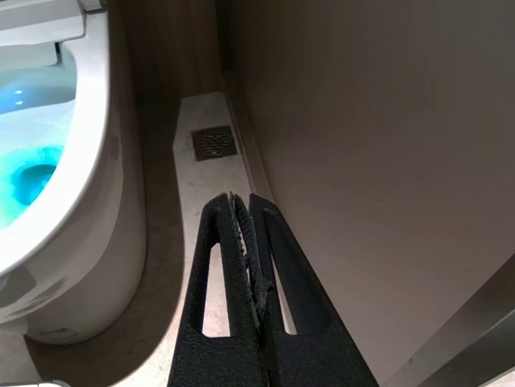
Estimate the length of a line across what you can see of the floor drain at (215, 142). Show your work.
True span ≈ 10.0 cm
Edge pixels: (194, 146), (233, 139)
Apparent span = √((233 − 194)² + (146 − 139)²) = 40 px
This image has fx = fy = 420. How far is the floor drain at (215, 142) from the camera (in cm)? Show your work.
Depth = focal length × true span / apparent span = 420 × 10.0 / 40 = 105.0 cm
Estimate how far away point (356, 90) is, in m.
0.312
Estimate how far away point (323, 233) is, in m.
0.492
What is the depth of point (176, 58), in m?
1.052
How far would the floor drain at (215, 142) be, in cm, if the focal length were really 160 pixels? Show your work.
Depth = focal length × true span / apparent span = 160 × 10.0 / 40 = 40.0 cm
